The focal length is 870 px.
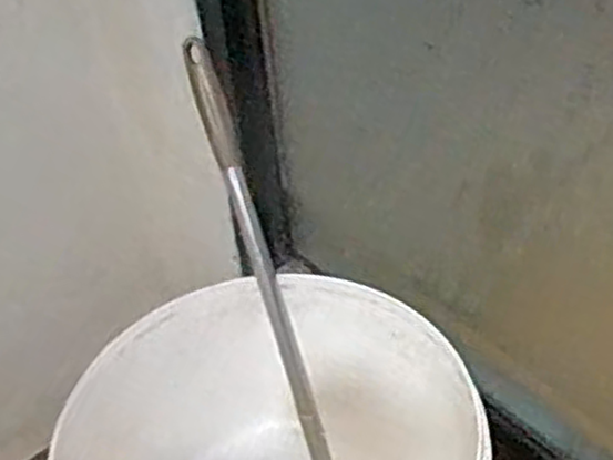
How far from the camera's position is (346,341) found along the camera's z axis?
29.77 inches

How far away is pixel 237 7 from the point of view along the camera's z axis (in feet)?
2.855

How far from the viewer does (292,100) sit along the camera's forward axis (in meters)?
0.937

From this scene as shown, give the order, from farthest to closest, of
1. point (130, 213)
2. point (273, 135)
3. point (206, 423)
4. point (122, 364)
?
point (130, 213), point (273, 135), point (206, 423), point (122, 364)

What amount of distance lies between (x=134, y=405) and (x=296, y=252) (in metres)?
0.345

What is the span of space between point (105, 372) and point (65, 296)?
547 mm

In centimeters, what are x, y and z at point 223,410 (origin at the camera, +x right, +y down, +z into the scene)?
(-7.4, 16.7, 82.2)

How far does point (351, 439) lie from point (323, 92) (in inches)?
14.56

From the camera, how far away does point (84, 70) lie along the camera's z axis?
1.053 m

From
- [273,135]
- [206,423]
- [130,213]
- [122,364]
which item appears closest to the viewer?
[122,364]

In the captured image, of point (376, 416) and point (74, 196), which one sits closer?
point (376, 416)

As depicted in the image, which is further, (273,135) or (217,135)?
(273,135)

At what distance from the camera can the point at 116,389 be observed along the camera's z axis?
708 mm

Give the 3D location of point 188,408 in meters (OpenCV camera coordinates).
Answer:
(-0.101, 0.158, 0.792)

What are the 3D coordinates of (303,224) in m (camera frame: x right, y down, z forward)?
(-0.002, -0.006, 1.018)

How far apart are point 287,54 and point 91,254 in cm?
46.3

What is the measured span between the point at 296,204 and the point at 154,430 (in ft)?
1.092

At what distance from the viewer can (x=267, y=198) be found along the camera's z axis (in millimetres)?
1007

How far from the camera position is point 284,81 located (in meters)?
0.924

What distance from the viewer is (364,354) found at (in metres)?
0.757

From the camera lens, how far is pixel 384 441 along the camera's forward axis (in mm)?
757

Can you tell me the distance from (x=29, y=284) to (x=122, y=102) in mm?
284

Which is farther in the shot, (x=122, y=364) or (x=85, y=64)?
(x=85, y=64)
